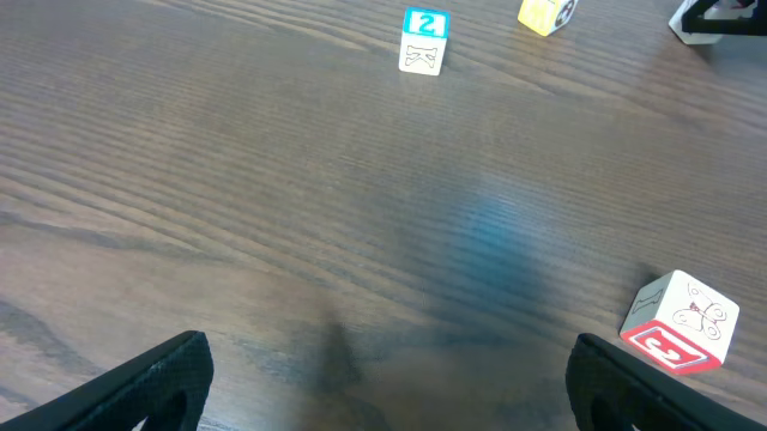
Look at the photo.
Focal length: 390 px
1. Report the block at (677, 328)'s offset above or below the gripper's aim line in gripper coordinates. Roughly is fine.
down 0.04 m
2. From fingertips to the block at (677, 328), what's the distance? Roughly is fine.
0.14 m
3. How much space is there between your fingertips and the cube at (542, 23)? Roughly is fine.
0.30 m
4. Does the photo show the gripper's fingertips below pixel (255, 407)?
no
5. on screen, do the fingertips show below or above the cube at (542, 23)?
below
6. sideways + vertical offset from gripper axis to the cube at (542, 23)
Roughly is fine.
right 0.12 m, up 0.07 m
